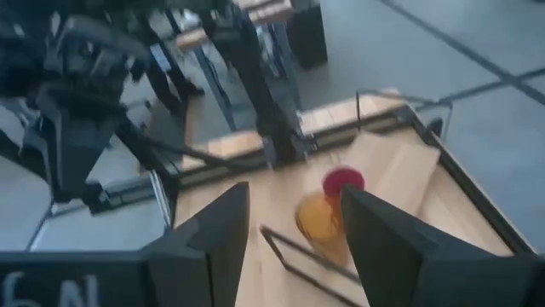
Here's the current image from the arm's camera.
depth check: the spot at pixel (60, 244) vs the spot at pixel (161, 235), which is farther -> the spot at pixel (60, 244)
At what distance from the camera does the spot at pixel (418, 227) appear? -> about 72 mm
What is the true 3D distance from the spot at pixel (207, 66) to the spot at pixel (209, 124)? -> about 624 mm
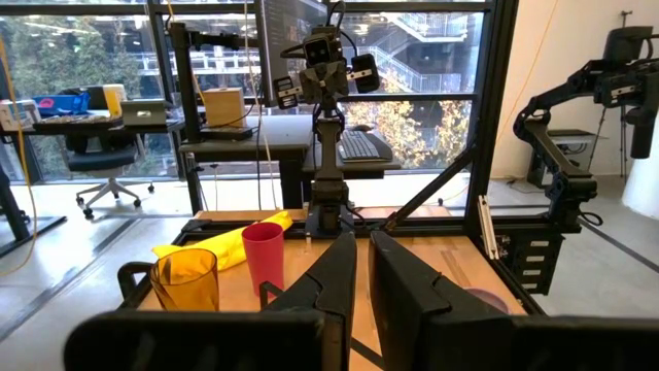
depth check: the spot at pixel (436, 141) vs the spot at pixel (169, 272), which is farther -> the spot at pixel (436, 141)
At what distance from the camera does the spot at pixel (459, 52) appear? -> about 3282 mm
What is the true 3D distance from the spot at pixel (90, 125) to the spot at pixel (459, 52)? -> about 3170 mm
